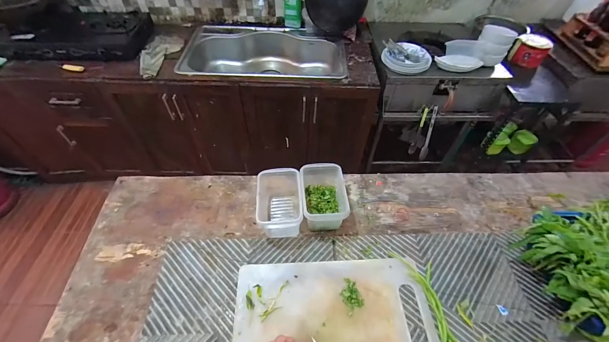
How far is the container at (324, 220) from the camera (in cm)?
69.2
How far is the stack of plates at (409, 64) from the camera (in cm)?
130.4
